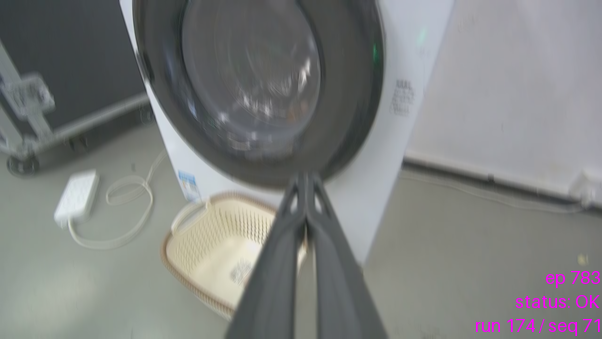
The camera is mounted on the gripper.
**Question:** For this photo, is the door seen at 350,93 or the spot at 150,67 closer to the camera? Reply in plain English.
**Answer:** The closer one is the door seen at 350,93.

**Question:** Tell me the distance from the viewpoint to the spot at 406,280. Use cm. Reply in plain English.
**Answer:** Close to 60 cm.

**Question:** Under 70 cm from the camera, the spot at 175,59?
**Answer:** yes

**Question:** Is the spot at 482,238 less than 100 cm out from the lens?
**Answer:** yes

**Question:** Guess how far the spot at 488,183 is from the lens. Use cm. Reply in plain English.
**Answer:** Roughly 86 cm.

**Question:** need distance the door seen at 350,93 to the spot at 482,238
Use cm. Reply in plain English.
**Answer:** Around 71 cm.

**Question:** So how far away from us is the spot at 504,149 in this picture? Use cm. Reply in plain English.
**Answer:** Around 79 cm.

